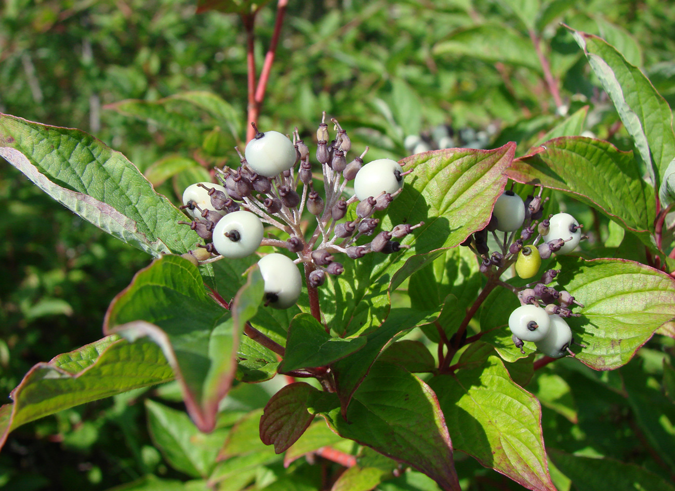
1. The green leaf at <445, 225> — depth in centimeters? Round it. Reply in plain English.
In camera coordinates, the green leaf at <445, 225> has a depth of 10 centimeters.
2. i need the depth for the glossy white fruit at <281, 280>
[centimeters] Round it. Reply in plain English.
The distance between the lens and the glossy white fruit at <281, 280> is 9 centimeters.
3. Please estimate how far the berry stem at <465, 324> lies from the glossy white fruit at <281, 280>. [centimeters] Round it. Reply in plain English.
The vector from the berry stem at <465, 324> to the glossy white fruit at <281, 280> has a length of 4 centimeters.
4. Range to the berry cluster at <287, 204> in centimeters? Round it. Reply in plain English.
The estimated depth of the berry cluster at <287, 204> from the camera is 10 centimeters.
